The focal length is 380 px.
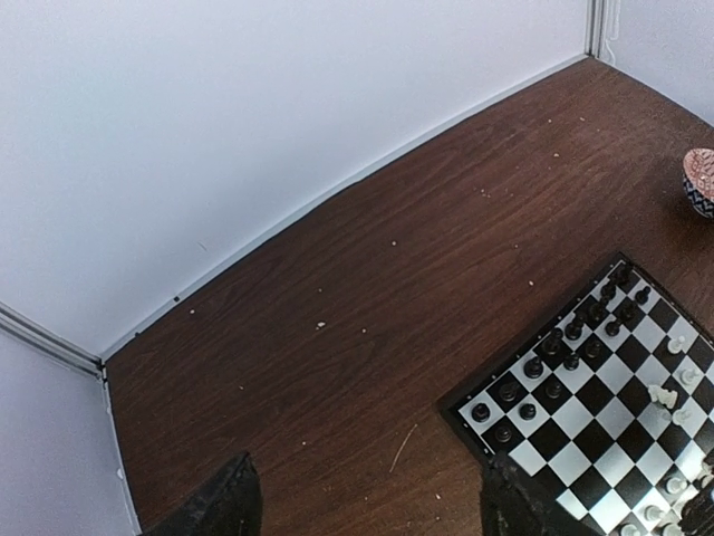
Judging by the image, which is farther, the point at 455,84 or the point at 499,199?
the point at 455,84

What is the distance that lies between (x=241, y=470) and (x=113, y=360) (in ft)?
1.943

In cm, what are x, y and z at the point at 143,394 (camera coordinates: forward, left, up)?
(46.7, 32.8, -17.0)

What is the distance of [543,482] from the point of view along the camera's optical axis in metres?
0.282

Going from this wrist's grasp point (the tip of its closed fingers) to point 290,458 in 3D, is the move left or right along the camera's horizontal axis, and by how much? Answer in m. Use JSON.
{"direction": "left", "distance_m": 0.085}

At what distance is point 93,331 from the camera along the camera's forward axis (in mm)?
506

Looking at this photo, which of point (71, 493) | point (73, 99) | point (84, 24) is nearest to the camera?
point (84, 24)

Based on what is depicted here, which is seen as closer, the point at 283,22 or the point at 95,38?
the point at 95,38

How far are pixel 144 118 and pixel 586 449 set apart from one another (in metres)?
0.582

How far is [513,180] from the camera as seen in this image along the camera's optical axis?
0.487 meters

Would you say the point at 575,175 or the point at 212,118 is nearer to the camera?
the point at 212,118

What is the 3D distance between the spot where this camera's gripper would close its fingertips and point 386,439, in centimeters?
28.9

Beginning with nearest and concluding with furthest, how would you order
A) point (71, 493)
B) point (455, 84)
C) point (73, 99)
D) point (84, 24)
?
1. point (84, 24)
2. point (73, 99)
3. point (71, 493)
4. point (455, 84)

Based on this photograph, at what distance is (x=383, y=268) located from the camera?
1.537 feet

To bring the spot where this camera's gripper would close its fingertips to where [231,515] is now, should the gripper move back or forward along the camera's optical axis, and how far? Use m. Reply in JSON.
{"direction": "back", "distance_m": 0.020}

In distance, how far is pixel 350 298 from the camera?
45.8 centimetres

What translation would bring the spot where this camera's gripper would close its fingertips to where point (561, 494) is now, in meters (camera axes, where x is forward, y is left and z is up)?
(0.178, -0.175, -0.142)

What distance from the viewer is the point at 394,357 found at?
0.403 meters

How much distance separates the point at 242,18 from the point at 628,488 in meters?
0.624

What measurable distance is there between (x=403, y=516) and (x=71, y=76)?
56.8 centimetres

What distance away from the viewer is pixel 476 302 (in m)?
0.411

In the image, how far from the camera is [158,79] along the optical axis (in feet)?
1.109

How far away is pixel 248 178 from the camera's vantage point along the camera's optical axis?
49.2 centimetres

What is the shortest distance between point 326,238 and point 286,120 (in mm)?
172

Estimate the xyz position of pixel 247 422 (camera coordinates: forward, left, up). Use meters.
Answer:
(0.407, 0.142, -0.170)

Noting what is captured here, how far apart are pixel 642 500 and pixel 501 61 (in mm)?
668

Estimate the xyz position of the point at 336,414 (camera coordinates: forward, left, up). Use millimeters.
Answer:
(386, 34, -146)
